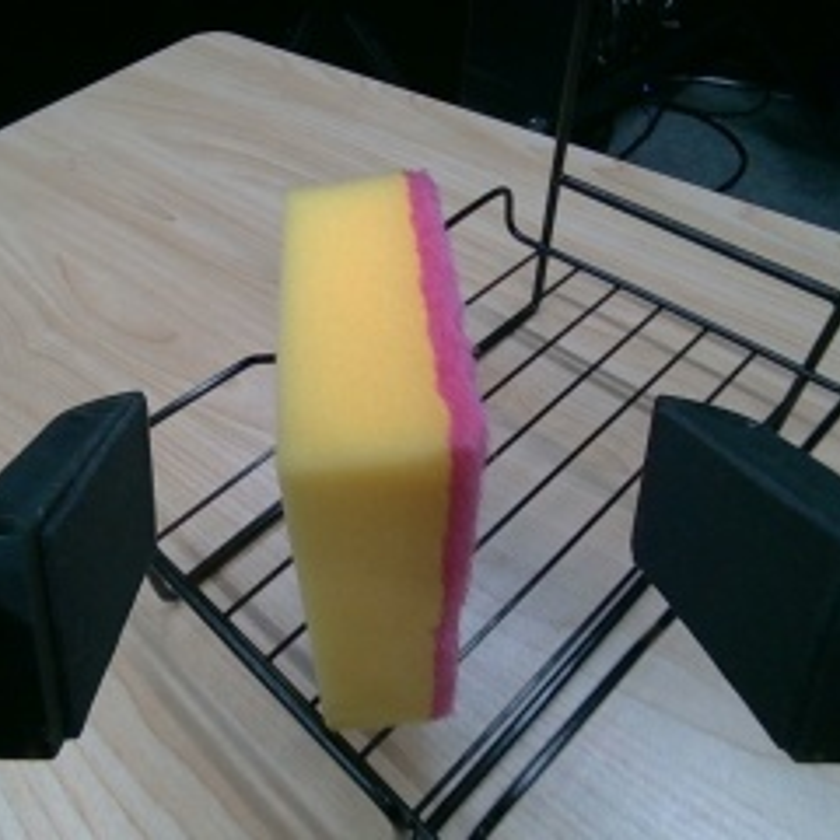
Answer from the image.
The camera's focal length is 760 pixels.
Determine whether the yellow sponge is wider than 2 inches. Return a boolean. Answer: false
